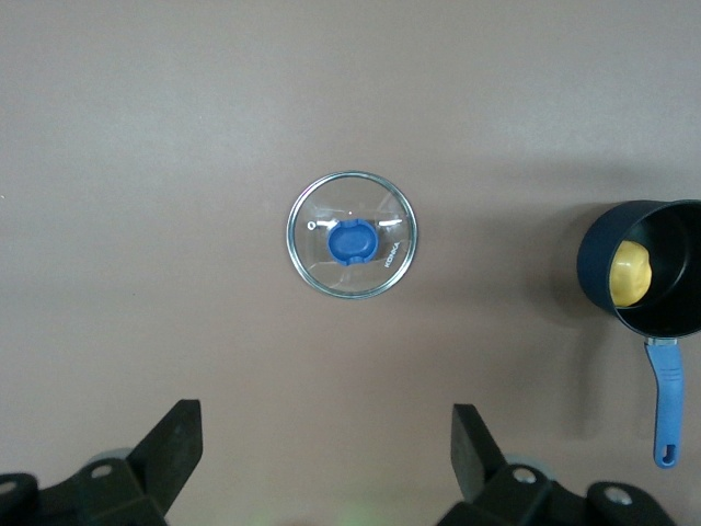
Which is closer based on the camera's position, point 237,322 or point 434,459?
point 237,322

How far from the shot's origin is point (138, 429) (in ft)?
2.078

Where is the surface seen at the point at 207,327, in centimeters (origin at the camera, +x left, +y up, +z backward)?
(20.7, -8.4, -60.0)

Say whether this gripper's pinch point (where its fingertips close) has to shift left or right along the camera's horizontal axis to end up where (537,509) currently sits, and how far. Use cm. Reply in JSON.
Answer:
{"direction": "right", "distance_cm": 5.1}

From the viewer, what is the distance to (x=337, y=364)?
2.007 ft

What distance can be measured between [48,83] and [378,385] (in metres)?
0.589

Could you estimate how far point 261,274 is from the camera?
0.584m

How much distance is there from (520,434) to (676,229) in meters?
0.357

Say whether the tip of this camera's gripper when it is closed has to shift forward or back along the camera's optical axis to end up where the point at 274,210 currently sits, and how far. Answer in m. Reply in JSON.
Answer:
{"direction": "forward", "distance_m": 0.401}

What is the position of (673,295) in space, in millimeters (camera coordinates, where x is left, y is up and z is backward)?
(-433, -38, -571)

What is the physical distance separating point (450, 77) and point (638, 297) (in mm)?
373

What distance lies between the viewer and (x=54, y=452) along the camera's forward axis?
641 millimetres

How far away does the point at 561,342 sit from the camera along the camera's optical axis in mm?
606

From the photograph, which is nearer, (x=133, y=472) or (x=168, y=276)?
(x=133, y=472)

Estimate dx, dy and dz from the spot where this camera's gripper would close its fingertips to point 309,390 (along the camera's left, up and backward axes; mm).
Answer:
(55, -118, -456)

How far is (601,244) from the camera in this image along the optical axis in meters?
0.522

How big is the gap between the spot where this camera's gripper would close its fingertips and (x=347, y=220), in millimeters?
375

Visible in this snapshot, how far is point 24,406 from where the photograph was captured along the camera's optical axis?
62.5 centimetres

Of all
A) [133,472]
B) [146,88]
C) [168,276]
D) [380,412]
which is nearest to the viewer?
[133,472]

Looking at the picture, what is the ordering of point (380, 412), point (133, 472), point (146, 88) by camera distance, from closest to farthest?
point (133, 472) → point (146, 88) → point (380, 412)

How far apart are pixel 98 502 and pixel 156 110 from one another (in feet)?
1.804

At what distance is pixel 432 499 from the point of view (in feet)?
2.163

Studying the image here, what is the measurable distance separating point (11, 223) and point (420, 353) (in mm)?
587

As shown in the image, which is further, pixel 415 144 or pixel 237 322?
pixel 237 322

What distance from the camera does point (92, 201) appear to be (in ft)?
1.844

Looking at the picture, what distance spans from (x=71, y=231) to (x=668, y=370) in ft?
2.623

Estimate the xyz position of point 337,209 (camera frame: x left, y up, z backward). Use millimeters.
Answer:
(21, 77, -565)
